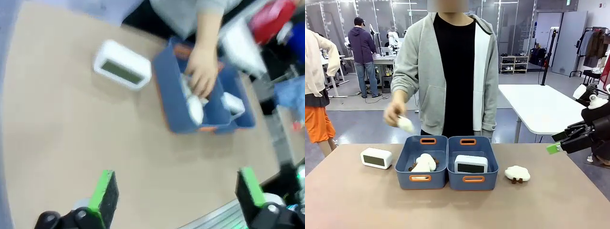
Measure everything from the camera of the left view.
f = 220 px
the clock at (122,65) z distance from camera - 47.6 centimetres
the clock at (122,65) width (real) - 8.7 centimetres
